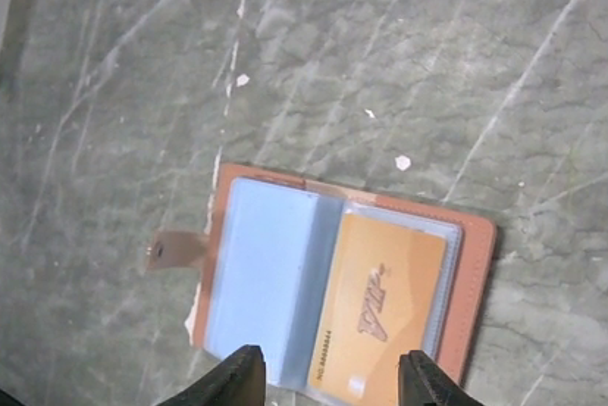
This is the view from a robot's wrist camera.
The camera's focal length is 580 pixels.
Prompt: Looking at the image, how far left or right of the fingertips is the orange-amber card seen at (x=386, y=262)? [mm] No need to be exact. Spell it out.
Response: right eighteen millimetres

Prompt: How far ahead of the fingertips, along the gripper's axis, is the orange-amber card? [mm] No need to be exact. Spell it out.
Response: eighty-eight millimetres

